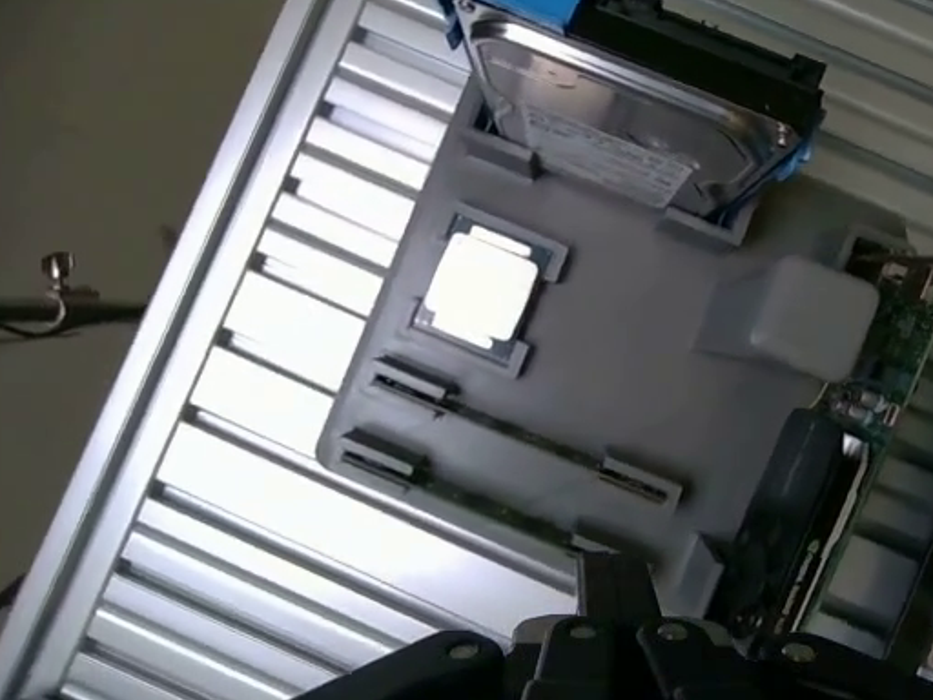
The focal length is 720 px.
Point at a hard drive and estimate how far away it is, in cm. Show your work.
Position in the image: (638, 102)
Edges: (446, 10), (795, 166)
Apparent span = √((795 - 446)² + (166 - 10)²) = 382 px
Physical span ≈ 10.9 cm
Distance from the camera = focal length × physical span / apparent span = 720 × 10.9 / 382 = 20.5 cm
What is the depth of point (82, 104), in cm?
129.4
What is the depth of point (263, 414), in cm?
34.3
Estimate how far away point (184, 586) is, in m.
0.34
